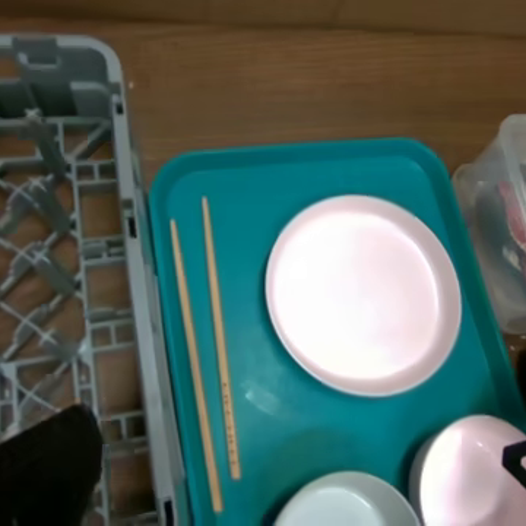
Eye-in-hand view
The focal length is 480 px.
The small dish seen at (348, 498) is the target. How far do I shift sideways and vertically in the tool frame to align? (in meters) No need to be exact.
right by 0.02, down by 0.26

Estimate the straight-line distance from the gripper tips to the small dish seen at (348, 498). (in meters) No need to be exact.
0.32

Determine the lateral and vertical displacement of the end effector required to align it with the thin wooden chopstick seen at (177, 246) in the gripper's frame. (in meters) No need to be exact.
left by 0.13, down by 0.09

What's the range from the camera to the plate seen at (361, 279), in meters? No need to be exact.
0.45

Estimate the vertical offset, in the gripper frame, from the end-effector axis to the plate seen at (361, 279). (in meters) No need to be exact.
down by 0.14

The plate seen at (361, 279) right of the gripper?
Yep.

